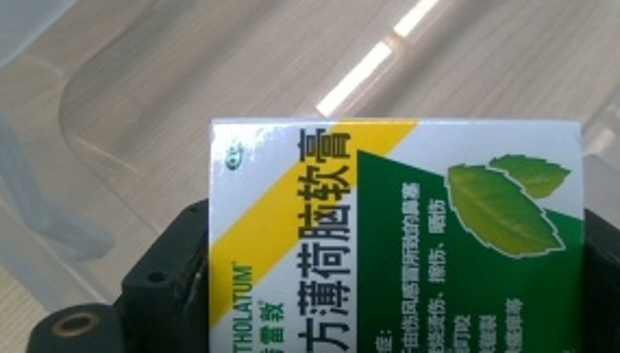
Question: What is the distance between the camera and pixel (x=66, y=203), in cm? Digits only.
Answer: 18.9

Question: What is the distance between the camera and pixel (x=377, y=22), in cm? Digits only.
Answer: 20.7

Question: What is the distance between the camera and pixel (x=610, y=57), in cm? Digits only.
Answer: 20.5

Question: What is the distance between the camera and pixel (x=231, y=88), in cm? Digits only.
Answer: 20.0

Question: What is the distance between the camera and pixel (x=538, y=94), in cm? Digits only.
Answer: 20.1

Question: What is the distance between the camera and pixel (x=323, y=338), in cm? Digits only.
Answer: 7.6

